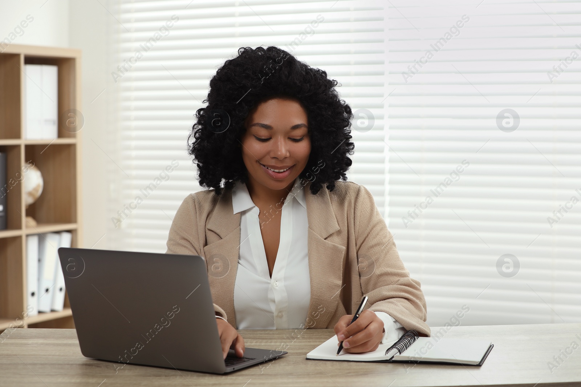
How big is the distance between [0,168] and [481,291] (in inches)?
102

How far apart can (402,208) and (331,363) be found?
174 cm

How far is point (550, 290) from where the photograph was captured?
2625 mm

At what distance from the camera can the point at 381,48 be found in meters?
2.85

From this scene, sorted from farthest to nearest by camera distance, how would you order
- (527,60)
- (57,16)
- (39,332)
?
(57,16)
(527,60)
(39,332)

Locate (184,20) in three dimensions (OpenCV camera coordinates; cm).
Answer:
(-66, -107, 322)

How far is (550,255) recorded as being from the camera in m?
2.63

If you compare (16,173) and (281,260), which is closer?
(281,260)

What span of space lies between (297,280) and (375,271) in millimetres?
258

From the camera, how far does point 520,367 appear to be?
118 cm

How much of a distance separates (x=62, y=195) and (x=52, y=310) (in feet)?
2.15

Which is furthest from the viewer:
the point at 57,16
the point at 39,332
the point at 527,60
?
the point at 57,16

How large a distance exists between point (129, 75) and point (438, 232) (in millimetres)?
2125

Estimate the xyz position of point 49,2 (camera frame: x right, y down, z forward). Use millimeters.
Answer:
(-1506, -1198, 3256)

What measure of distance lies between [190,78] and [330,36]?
900 mm

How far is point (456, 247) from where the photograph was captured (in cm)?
276

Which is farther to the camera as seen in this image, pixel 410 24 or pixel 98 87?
pixel 98 87

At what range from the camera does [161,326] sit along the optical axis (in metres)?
1.14

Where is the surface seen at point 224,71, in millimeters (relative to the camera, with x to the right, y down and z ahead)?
(-231, -431, 1836)

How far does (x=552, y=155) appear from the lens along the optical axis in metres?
2.64

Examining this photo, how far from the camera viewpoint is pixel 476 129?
2715 millimetres

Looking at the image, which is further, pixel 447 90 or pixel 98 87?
pixel 98 87

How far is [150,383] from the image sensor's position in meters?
1.11
